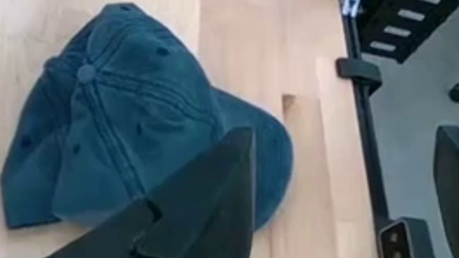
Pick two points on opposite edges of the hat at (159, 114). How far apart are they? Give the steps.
Physical size ~ 22.0 cm
Edge pixels: (21, 116), (268, 114)
Size in the image = sqrt((268 - 21)**2 + (116 - 114)**2) = 247 px
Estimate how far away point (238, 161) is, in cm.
8.8
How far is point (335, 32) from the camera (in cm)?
70.7
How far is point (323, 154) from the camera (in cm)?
58.6
